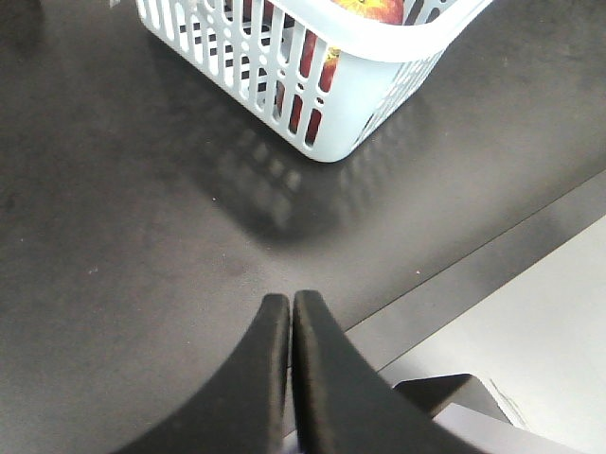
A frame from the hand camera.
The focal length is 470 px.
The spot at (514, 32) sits 48.5 centimeters from the camera.
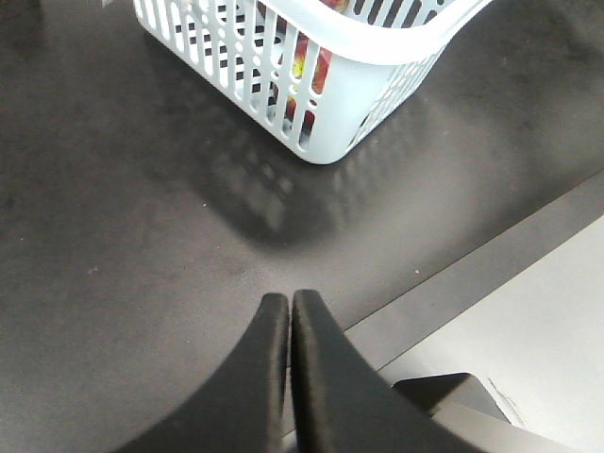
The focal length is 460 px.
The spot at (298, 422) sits 9.4 centimeters from the camera.
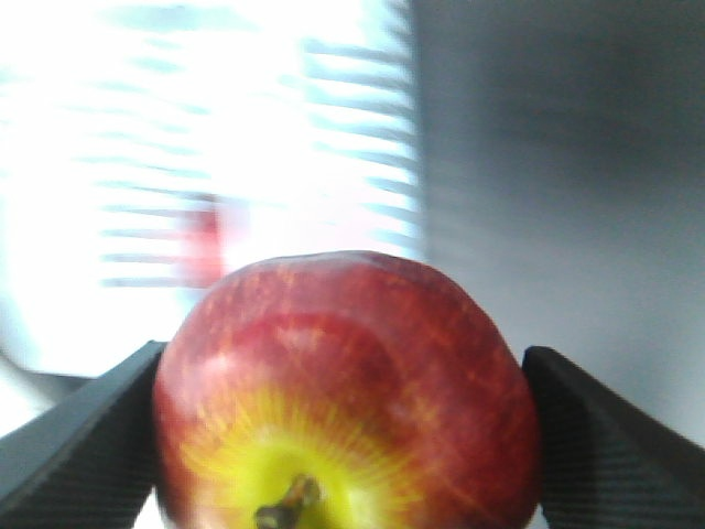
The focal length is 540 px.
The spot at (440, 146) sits 26.3 centimeters from the camera.
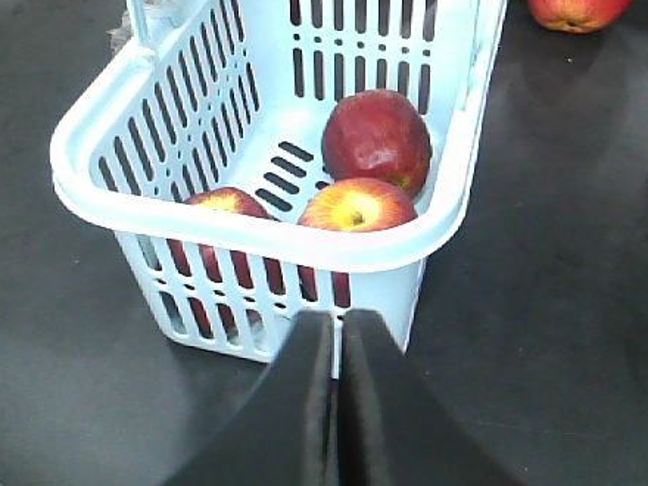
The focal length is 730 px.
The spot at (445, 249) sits 48.3 centimeters from the camera.
